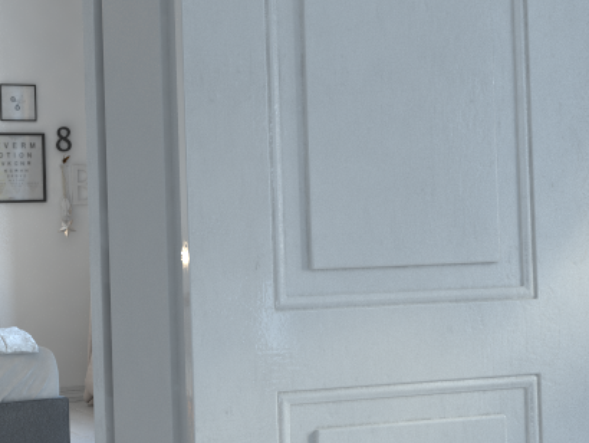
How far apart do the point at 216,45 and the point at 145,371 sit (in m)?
0.50

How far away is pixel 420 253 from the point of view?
73.9 inches

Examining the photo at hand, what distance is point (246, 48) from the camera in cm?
178

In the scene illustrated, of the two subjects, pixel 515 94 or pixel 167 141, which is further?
pixel 515 94

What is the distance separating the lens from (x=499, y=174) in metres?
1.94

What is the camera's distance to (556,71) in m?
1.97

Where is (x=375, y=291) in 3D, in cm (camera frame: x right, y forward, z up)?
(12, 186, -10)

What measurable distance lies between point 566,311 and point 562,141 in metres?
0.26

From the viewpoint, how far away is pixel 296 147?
71.5 inches

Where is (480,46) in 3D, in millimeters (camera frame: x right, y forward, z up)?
(274, 1920, 259)

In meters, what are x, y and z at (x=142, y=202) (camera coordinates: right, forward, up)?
(-0.23, 1.88, 0.03)

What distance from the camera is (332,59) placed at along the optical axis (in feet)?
6.01

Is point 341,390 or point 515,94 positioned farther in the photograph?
point 515,94

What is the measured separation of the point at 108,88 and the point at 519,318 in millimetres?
719

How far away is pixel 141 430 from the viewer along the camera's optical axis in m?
1.90

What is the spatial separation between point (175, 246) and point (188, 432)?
0.26 m

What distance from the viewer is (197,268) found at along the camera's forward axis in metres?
1.75

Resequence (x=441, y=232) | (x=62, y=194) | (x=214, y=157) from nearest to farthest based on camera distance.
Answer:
(x=214, y=157)
(x=441, y=232)
(x=62, y=194)

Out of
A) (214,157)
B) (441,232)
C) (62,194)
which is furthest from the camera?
(62,194)

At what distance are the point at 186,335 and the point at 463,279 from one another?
0.43 metres

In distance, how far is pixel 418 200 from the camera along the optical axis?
1.88 metres

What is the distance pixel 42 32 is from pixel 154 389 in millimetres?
6009
